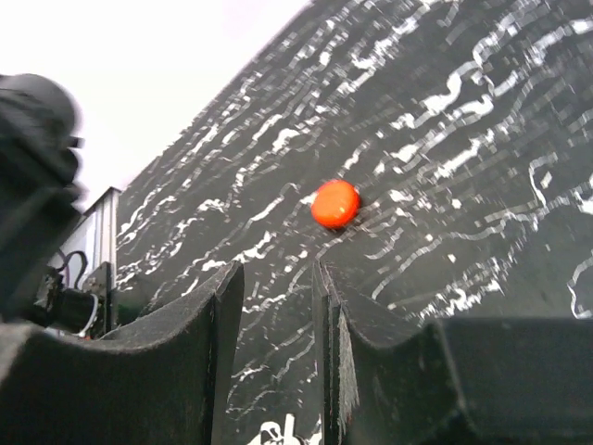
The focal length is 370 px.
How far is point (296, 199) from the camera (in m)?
0.421
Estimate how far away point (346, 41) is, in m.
0.510
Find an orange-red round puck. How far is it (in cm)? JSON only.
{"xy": [334, 208], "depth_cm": 35.0}
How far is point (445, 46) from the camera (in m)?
0.392
